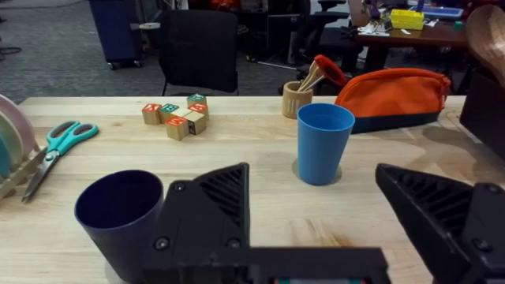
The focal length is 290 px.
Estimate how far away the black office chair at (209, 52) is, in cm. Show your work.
True size ≈ 43.8 cm
Edges: (158, 52), (237, 52)
Apparent size = 237 - 158 = 79 px
Depth = focal length × true size / apparent size = 290 × 43.8 / 79 = 160.8 cm
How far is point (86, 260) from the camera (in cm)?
32.0
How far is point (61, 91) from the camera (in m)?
2.373
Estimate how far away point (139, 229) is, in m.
0.248
